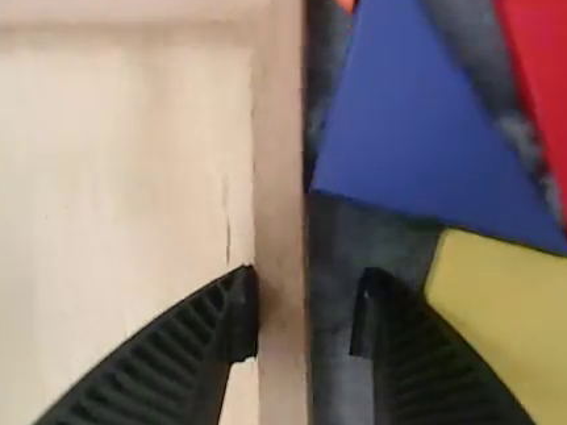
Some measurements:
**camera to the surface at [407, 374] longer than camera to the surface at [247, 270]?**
nope

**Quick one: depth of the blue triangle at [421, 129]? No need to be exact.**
Judging by eye, the blue triangle at [421, 129] is 108 millimeters from the camera.

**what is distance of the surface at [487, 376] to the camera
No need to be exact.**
The estimated depth of the surface at [487, 376] from the camera is 95 millimeters.

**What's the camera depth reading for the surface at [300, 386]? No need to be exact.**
The distance between the lens and the surface at [300, 386] is 122 millimeters.

